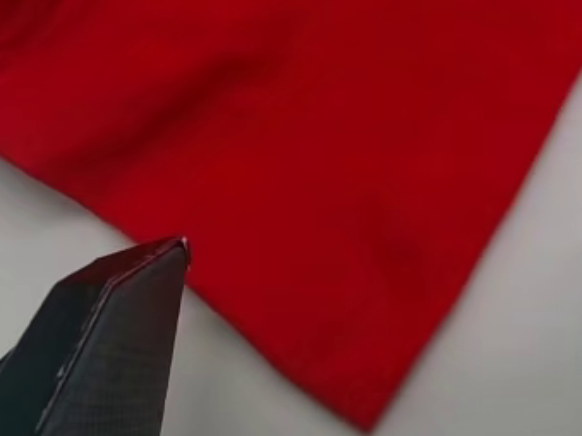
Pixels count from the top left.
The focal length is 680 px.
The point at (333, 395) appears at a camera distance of 10cm.
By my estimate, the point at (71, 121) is 14cm from the camera.
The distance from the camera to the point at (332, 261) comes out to 11cm.
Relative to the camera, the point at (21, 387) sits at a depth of 6cm.
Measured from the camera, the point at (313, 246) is 11cm away.
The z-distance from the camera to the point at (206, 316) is 12cm.
